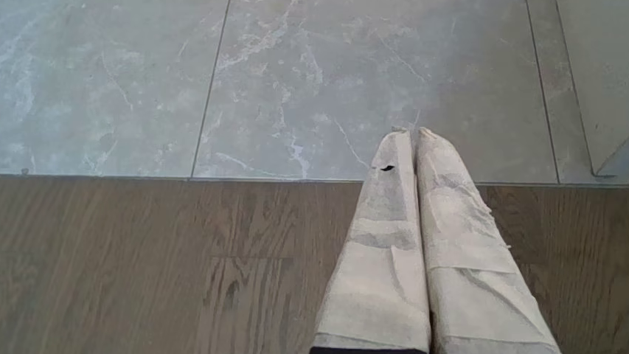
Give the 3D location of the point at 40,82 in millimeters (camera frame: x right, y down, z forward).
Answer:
(-506, -175, 943)

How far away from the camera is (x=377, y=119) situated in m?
0.844

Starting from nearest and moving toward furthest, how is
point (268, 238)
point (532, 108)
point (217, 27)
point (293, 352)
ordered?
point (293, 352) → point (268, 238) → point (532, 108) → point (217, 27)

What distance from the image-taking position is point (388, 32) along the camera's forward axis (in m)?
0.933

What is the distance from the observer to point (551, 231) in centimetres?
72.5

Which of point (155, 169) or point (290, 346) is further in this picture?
point (155, 169)

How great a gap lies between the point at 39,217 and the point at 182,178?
0.753 feet

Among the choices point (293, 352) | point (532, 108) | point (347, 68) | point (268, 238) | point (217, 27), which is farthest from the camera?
point (217, 27)

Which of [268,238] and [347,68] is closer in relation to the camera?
[268,238]

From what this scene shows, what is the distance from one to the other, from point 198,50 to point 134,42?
5.11 inches

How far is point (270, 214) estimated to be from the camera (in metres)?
0.782

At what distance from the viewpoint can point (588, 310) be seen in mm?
669

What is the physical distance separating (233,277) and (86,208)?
0.276 m

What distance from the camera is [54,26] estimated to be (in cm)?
100.5

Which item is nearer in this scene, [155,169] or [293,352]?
[293,352]

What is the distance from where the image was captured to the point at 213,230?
2.557 ft

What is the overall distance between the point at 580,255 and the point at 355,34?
1.877 feet

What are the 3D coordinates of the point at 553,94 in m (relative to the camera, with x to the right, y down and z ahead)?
(0.438, -0.152, 0.837)

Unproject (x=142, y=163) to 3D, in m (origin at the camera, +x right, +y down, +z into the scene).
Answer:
(-0.288, -0.023, 0.845)

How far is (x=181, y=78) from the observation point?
92.1 centimetres

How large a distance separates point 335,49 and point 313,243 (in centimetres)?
39.0

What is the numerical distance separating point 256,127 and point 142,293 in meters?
0.321

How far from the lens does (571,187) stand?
0.754 m
